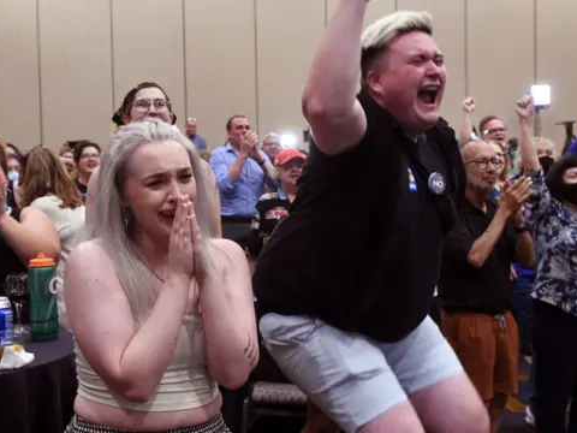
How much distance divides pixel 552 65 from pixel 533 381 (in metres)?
7.33

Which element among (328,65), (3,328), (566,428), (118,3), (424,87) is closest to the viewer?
(328,65)

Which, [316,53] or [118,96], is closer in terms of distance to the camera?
[316,53]

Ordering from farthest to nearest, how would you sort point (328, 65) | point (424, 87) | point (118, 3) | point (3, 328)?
point (118, 3) → point (3, 328) → point (424, 87) → point (328, 65)

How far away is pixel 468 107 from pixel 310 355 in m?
3.44

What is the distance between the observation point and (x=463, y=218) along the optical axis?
323 centimetres

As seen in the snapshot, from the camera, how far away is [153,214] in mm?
1675

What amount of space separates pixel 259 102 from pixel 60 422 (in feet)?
24.8

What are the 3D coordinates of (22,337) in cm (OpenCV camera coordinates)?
(-94, 43, 254)

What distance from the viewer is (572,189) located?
3.12 meters

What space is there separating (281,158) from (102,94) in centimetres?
580

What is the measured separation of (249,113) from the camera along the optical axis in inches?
374

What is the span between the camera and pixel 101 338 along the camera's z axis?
156cm

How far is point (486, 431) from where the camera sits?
1792mm

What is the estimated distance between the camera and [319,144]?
5.02ft

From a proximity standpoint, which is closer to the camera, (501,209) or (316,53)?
(316,53)

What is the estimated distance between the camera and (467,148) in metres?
3.30

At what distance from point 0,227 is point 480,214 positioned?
205 cm

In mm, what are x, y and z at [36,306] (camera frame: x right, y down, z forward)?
(-856, 305, 2444)

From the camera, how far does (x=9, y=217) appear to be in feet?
9.48

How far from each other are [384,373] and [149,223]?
0.65 meters

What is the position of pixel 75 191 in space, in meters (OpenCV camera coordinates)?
(-1.10, -0.13, 3.69)
